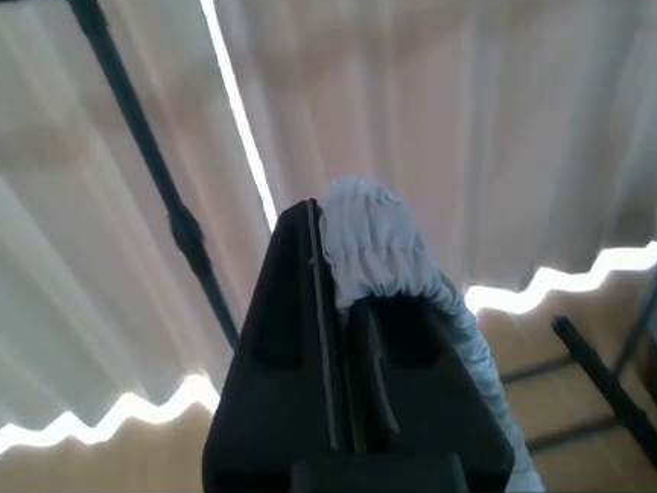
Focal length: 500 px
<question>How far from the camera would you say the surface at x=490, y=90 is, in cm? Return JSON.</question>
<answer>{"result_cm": 91.4}</answer>
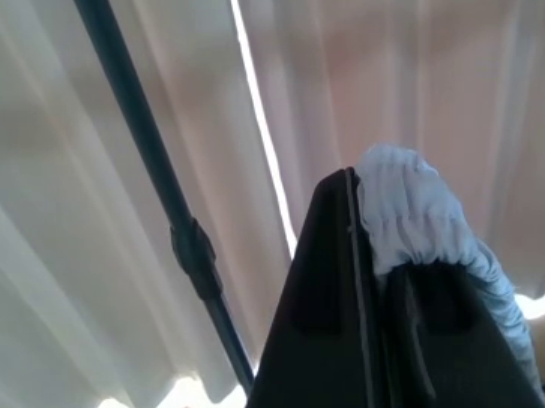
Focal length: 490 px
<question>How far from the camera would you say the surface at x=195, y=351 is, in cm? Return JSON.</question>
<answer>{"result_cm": 101.1}</answer>
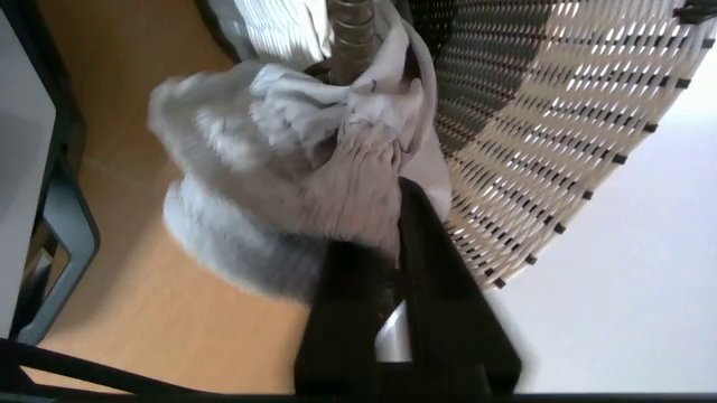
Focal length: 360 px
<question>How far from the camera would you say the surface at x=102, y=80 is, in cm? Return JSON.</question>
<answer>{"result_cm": 47.8}</answer>
